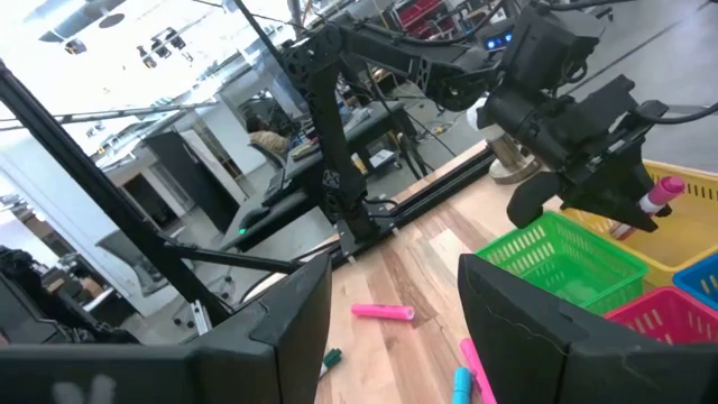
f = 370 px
Prompt: In a per-half count of items, which half's total, right or left, does the blue basket at (697, 279) not add to?
1. right
2. left
Response: 2. left

Prompt: Looking at this photo's reflection in a mirror, which side of the picture is the green basket at (552, 253) on, right or left?
1. right
2. left
Response: 2. left

